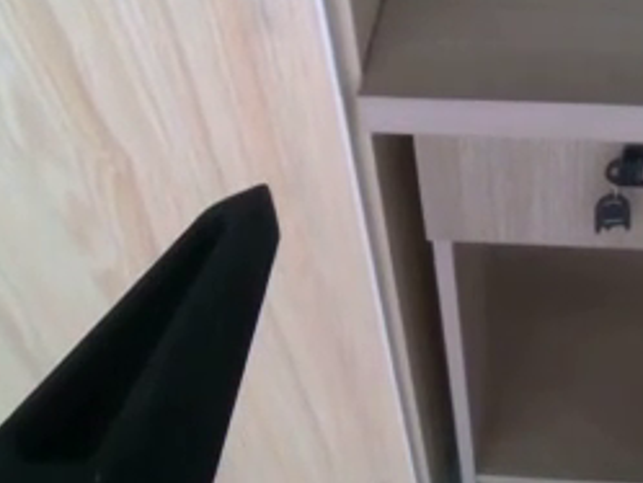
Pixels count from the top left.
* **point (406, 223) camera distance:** 0.655 m
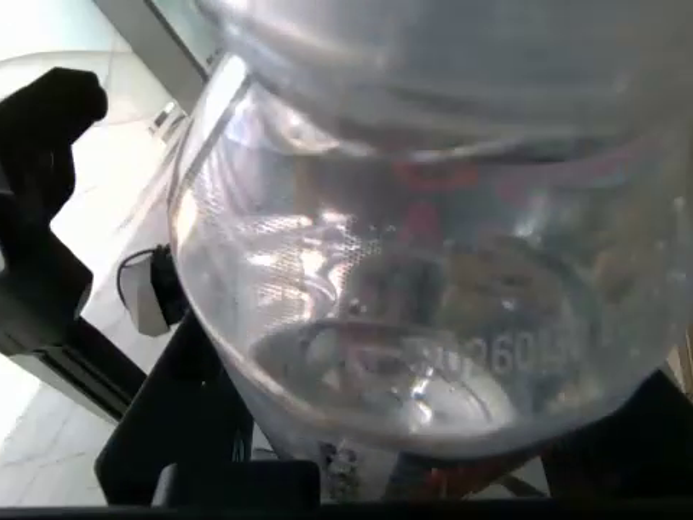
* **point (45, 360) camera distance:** 0.338 m
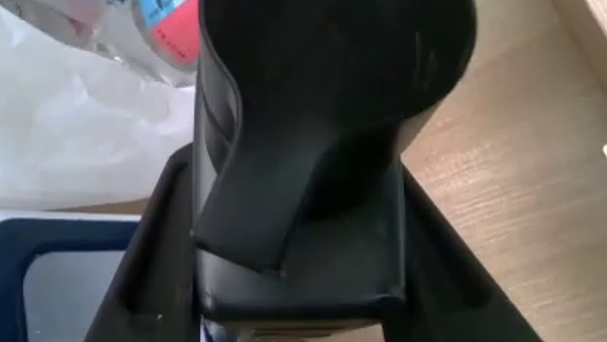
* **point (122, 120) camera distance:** 0.190 m
